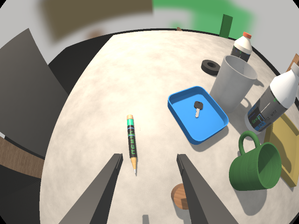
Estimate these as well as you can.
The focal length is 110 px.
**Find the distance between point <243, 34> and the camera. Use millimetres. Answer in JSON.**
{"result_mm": 210}

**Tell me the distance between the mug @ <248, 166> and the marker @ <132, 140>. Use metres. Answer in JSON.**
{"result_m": 0.198}

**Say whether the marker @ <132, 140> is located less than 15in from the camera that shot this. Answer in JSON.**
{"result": true}

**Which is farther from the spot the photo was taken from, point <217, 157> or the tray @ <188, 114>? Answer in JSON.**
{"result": "tray @ <188, 114>"}

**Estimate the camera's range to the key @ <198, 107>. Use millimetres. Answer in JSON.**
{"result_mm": 233}

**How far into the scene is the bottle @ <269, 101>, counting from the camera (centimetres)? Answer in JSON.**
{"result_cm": 12.5}

